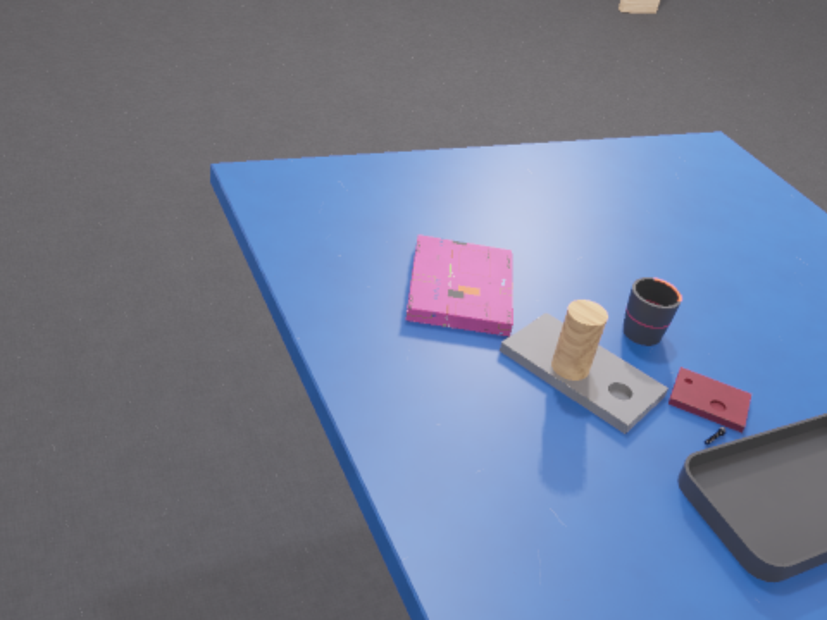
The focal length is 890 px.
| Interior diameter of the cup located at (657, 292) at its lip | 0.047 m |
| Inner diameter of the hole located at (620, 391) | 0.025 m |
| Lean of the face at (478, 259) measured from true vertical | 90 deg |
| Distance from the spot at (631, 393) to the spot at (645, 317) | 0.095 m |
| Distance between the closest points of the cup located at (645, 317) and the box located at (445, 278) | 0.122 m |
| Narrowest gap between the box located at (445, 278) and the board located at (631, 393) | 0.006 m |
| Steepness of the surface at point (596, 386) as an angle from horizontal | 0 deg |
